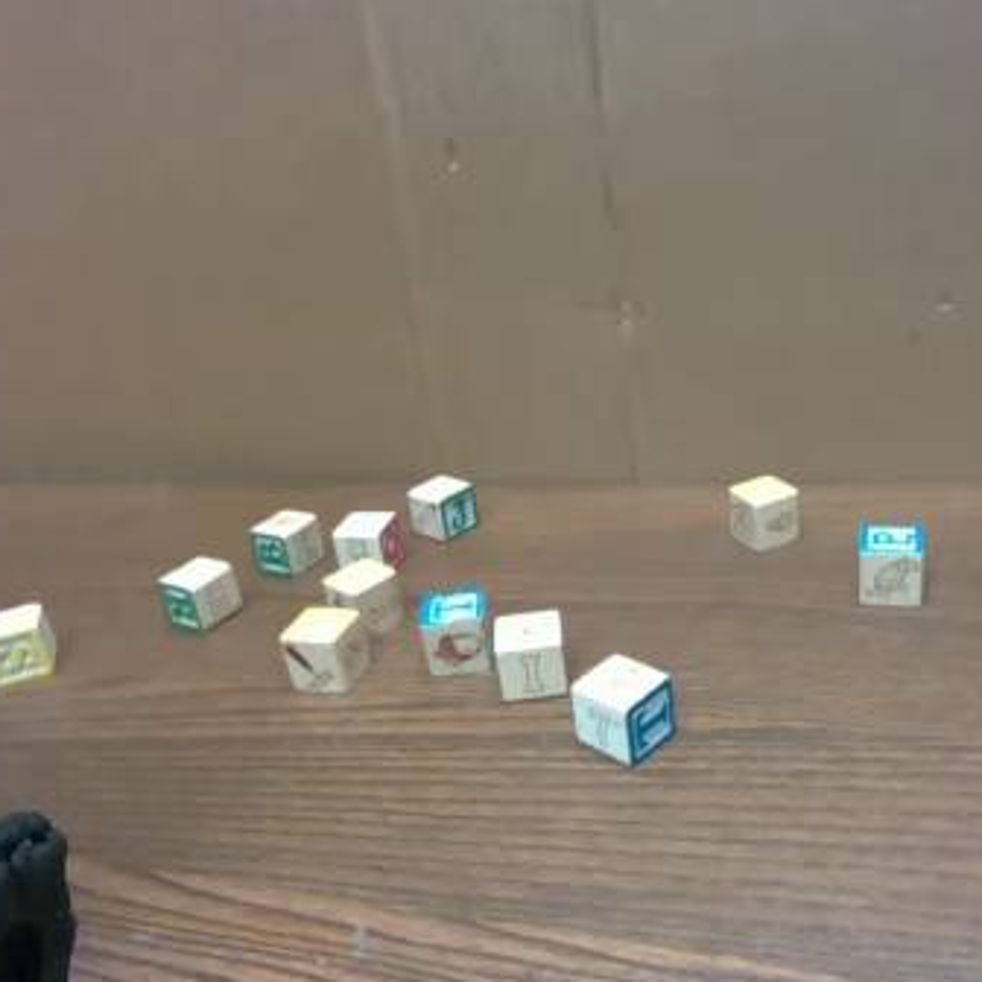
Prompt: What lateral offset do the fingertips have to make up to be aligned with the printed cube at <623, 688>? A rough figure will do.
Response: 1 inch right.

Prompt: How far is the fingertip position from the white cube at <527, 635>? A rough figure will do.
Response: 14 inches.

Prompt: how far ahead along the gripper direction is the printed cube at <623, 688>
A rough figure will do.
Response: 10 inches.

